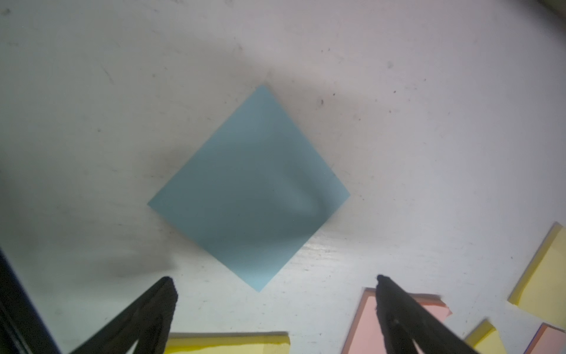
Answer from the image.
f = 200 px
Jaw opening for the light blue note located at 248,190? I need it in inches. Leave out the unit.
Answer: 3.2
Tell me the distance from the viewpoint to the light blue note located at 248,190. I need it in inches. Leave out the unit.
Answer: 4.3
